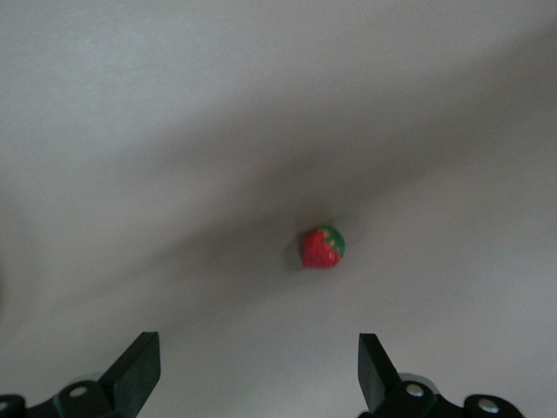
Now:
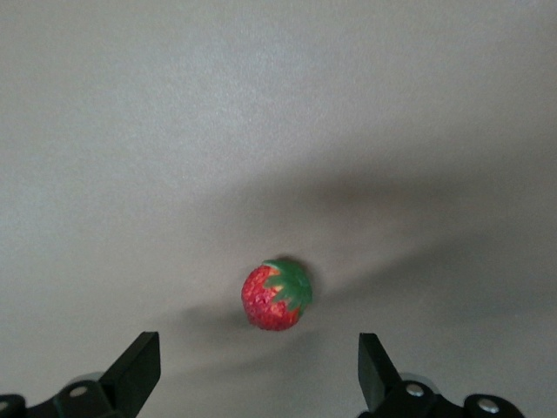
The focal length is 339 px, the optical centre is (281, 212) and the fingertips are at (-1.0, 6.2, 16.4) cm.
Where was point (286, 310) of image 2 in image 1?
[337, 256]
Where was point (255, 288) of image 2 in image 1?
[318, 245]
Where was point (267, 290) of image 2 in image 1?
[326, 246]
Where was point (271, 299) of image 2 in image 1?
[329, 250]
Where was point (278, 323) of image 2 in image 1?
[331, 264]
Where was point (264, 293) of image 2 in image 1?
[324, 248]
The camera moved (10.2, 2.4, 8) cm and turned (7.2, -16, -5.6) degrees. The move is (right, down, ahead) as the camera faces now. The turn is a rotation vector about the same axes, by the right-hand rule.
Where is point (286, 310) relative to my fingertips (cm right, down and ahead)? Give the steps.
Match in image 1: (337, 256)
Lens distortion: small
Without the rotation = (337, 256) rotated by (-7.2, 16, 5.6) degrees = (437, 318)
Shift in x = 437 - 286 = 151 px
Pixels from centre = 437 - 281 = 156 px
Depth = (focal length * move right - pixels from centre * move ahead) / shift = (339 * 10.2 - 156 * 8) / 151 = (3457.8 - 1248) / 151 = 2209.8 / 151 = 14.6 cm
Right of the camera = (x - centre x) * depth / focal length = (286 - 281) * 14.6 / 339 = 0.2 cm
Down from the camera = (y - centre y) * depth / focal length = (310 - 212) * 14.6 / 339 = 4.2 cm
From the fingertips = (right, down, depth) - fingertips = (0.2, 4.2, 14.6) - (-1.0, 6.2, 16.4) = (1.2, -2.0, -1.8) cm
Between the fingers? no
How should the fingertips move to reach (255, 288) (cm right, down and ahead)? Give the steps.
Match in image 1: (318, 245)
Lens distortion: small
Without the rotation = (318, 245) rotated by (-7.2, 16, 5.6) degrees = (415, 302)
Shift in x = 415 - 255 = 160 px
Pixels from centre = 415 - 281 = 134 px
Depth = (focal length * move right - pixels from centre * move ahead) / shift = (339 * 10.2 - 134 * 8) / 160 = (3457.8 - 1072) / 160 = 2385.8 / 160 = 14.9 cm
Right of the camera = (x - centre x) * depth / focal length = (255 - 281) * 14.9 / 339 = -1.1 cm
Down from the camera = (y - centre y) * depth / focal length = (288 - 212) * 14.9 / 339 = 3.3 cm
From the fingertips = (right, down, depth) - fingertips = (-1.1, 3.3, 14.9) - (-1.0, 6.2, 16.4) = (-0.1, -2.9, -1.5) cm
Between the fingers? no
